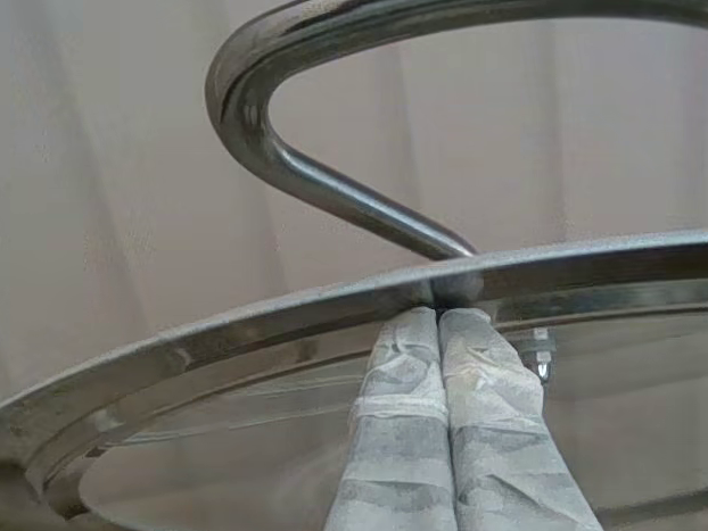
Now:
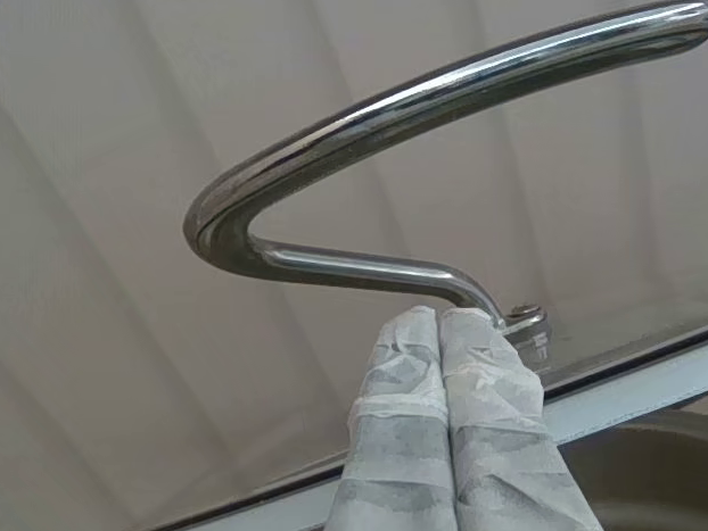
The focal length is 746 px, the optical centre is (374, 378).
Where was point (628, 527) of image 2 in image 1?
out of view
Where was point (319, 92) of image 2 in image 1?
[390, 186]
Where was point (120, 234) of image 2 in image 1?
[161, 274]
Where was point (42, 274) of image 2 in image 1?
[75, 293]
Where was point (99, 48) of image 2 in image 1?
[193, 93]
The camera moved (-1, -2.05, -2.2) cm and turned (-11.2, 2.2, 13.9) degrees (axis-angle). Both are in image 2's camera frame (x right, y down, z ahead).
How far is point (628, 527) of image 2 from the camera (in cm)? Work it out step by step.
Match in image 1: out of view, so can't triangulate
Estimated depth ≈ 42.5 cm
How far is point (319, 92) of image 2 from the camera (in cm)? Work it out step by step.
Match in image 1: (390, 186)
Lens distortion: small
Corrected for the turn = (390, 186) rotated by (11.2, -2.2, -13.9) degrees = (293, 27)
Disparity in y = 27 − 92 = -65 px
Pixels from centre = 27 − 378 = -351 px
Depth = (focal length × move down − pixels from centre × move ahead) ÷ disparity = (746 × (-2.05) − (-351) × (-2.2)) ÷ (-65) = (-1529.3 − 772.2) ÷ (-65) = -2301.5 ÷ (-65) = 35.4 cm
